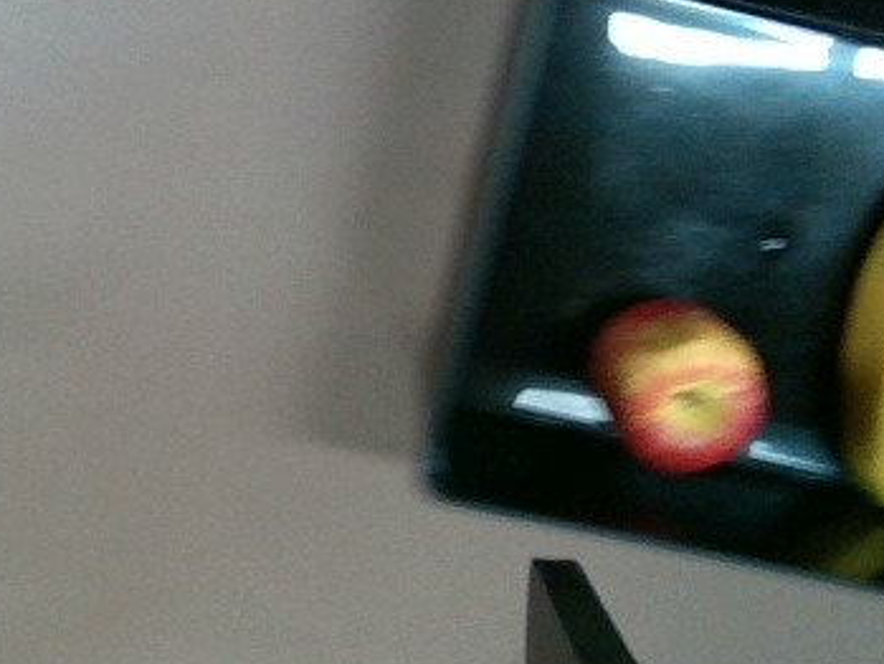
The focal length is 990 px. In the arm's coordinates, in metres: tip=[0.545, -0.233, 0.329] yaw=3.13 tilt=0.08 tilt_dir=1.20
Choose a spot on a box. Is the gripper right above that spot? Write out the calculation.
Box: pixel (697, 166)
Spot straight below the gripper: (296, 259)
Error right in the image ≈ 0.195 m
Error up in the image ≈ 0.041 m
Image right, in the arm's axes = (cos(yaw), sin(yaw)) = (cos(3.13), sin(3.13)) = (-1.000, 0.012)
Image up, in the arm's axes = (-sin(yaw), cos(yaw)) = (-0.012, -1.000)
Move = error right · image right + error up · image up = 0.195 · (-1.000, 0.012) + 0.041 · (-0.012, -1.000) = (-0.195, -0.039) m
Target = tip + move = (0.545, -0.233) + (-0.195, -0.039) = (0.350, -0.272) m
Length of the move = √((-0.195)² + (-0.039)²) = 0.199 m
Lined up (within 0.02 m)? 0.199 ≥ 0.02, so no
